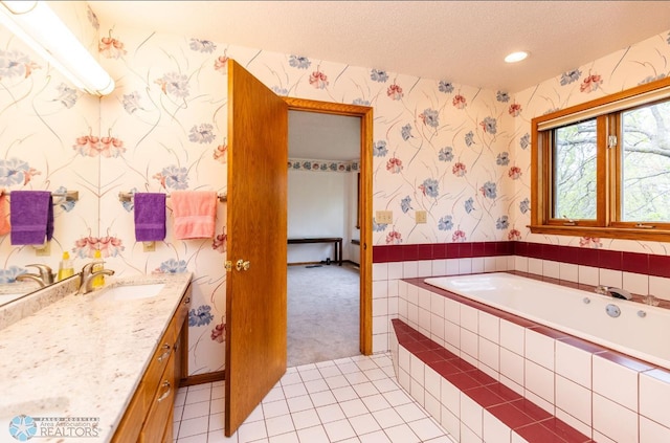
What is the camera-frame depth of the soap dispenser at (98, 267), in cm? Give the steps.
Opposite edges: (98, 249), (98, 288)
True span parallel to the image plane ≈ 20.3 cm
Span in pixels = 288 - 249 = 39 px
Focal length ≈ 300 px
Depth = focal length × true span / span in pixels = 300 × 20.3 / 39 = 156.2 cm
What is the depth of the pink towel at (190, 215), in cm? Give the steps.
Opposite edges: (193, 190), (193, 239)
True span parallel to the image plane ≈ 29.0 cm
Span in pixels = 239 - 190 = 49 px
Depth = focal length × true span / span in pixels = 300 × 29.0 / 49 = 177.6 cm
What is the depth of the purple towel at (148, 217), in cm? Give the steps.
Opposite edges: (150, 192), (150, 241)
True span parallel to the image plane ≈ 28.3 cm
Span in pixels = 241 - 192 = 49 px
Depth = focal length × true span / span in pixels = 300 × 28.3 / 49 = 173.3 cm
